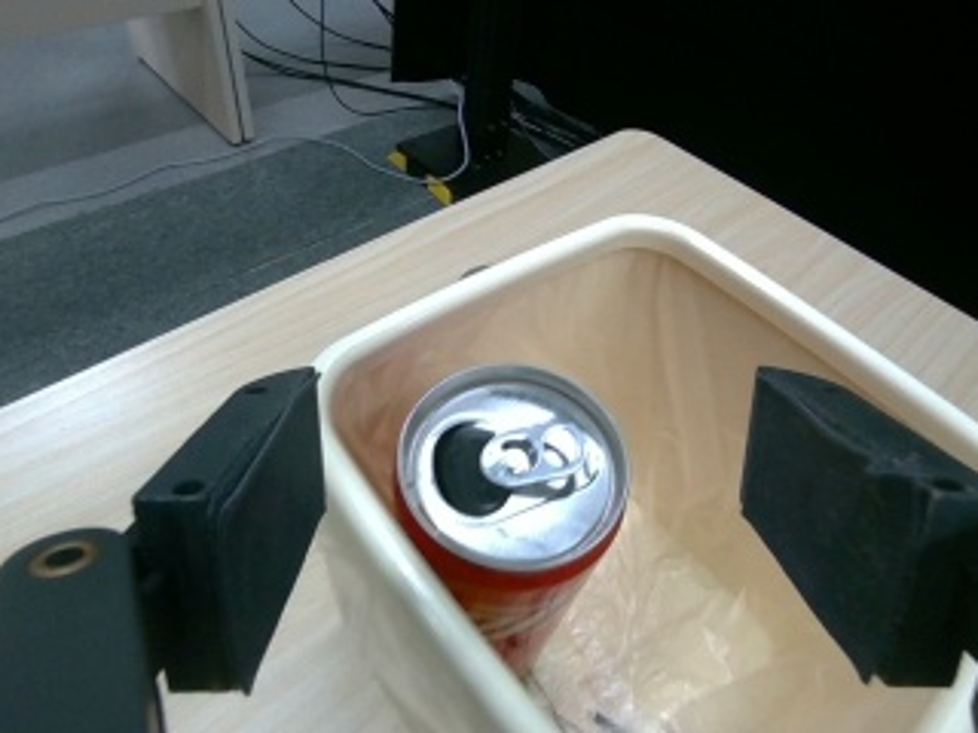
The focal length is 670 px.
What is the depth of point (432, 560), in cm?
14.7
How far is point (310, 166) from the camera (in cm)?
156.3
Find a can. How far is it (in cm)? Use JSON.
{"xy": [511, 462], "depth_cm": 15.4}
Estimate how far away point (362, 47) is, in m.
1.92
